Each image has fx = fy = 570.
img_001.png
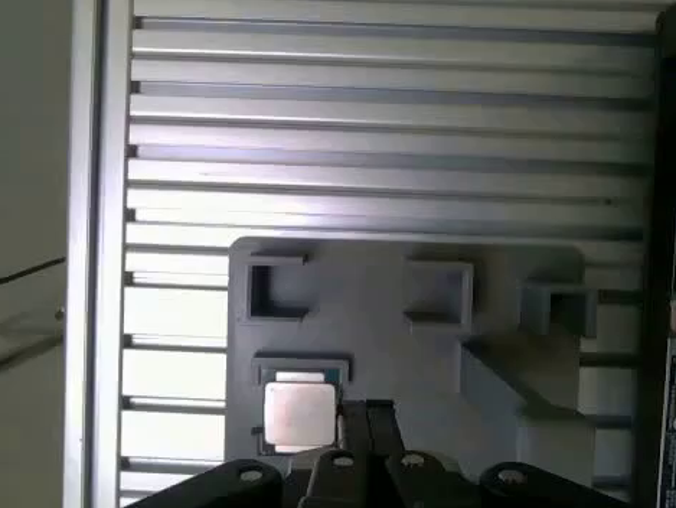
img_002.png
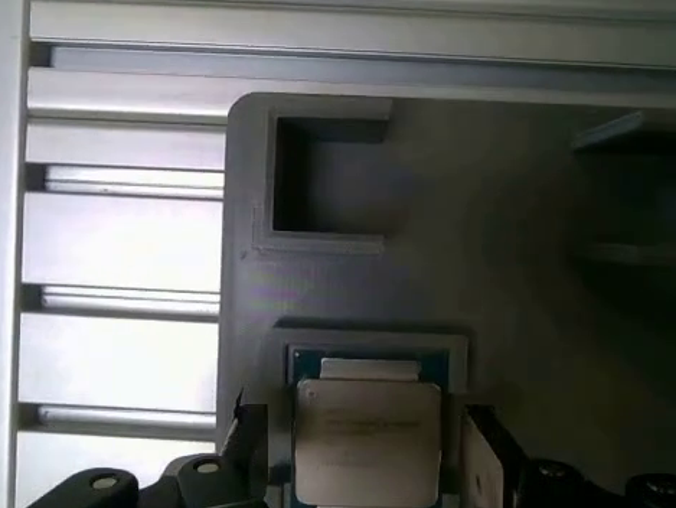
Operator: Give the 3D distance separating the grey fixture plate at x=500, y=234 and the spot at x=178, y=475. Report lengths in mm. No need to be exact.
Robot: 118
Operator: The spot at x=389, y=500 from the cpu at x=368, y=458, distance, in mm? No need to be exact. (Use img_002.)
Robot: 14
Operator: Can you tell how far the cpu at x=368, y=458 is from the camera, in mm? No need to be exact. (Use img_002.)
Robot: 165
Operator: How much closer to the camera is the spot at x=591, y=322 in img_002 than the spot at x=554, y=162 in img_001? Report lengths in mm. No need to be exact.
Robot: 175
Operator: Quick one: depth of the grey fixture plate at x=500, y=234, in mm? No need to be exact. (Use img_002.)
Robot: 178
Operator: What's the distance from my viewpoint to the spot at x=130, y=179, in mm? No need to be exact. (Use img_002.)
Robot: 183
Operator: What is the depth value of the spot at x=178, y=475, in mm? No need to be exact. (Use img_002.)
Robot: 106
